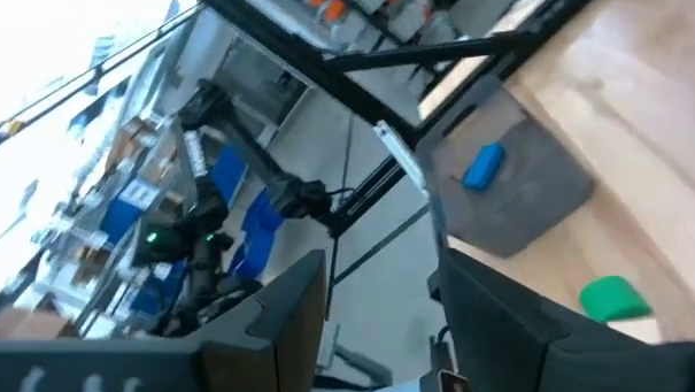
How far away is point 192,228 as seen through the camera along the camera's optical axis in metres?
0.59

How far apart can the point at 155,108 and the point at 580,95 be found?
447.6cm

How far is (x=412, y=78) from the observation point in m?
2.71

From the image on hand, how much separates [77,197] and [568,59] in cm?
399.9

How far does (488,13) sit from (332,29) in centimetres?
116.4

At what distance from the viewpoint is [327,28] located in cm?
254.2

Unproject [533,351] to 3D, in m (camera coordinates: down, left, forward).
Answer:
(0.025, -0.030, 0.060)

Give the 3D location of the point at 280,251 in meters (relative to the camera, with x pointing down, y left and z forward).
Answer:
(0.579, 0.700, 3.891)

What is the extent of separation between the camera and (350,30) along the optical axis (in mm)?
2554

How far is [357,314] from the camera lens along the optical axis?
2236 mm

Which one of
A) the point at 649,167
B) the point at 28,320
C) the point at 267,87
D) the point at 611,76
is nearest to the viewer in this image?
the point at 649,167

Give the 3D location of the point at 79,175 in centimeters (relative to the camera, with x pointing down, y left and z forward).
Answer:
(-19.5, 253.9, 348.0)

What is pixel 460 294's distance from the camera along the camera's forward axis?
0.09 m

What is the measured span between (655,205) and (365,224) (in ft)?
8.14

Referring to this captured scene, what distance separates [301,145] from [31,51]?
2894mm

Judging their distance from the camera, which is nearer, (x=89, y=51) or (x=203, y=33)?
(x=89, y=51)

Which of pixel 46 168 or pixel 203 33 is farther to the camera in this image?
pixel 203 33

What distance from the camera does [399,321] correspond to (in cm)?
187.1

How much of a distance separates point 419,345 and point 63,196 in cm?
346.5

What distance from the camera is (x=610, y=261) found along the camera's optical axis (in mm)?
302

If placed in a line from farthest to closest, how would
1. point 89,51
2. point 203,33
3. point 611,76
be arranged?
1. point 203,33
2. point 89,51
3. point 611,76

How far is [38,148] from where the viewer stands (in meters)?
3.29

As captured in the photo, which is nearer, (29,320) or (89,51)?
(29,320)
